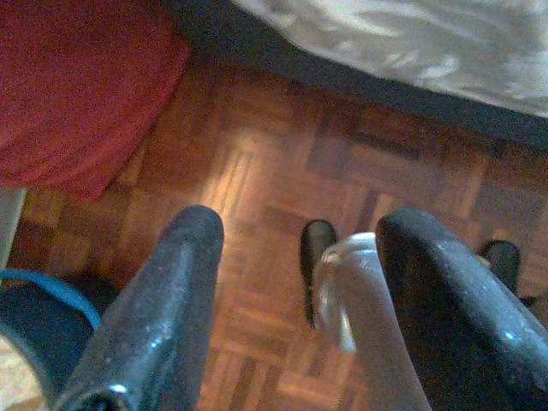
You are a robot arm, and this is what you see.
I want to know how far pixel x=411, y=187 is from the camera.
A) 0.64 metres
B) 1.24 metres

A

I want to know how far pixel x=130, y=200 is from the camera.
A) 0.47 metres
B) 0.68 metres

B

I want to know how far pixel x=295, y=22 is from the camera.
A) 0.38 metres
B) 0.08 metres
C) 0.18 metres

A

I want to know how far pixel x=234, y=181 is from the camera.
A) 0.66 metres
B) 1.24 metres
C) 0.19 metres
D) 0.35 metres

A

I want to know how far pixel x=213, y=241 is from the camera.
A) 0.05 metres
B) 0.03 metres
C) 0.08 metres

C

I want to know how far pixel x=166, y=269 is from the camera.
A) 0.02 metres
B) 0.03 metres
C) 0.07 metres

C

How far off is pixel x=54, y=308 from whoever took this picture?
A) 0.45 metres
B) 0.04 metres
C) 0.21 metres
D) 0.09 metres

A

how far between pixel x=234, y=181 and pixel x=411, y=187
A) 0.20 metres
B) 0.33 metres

B

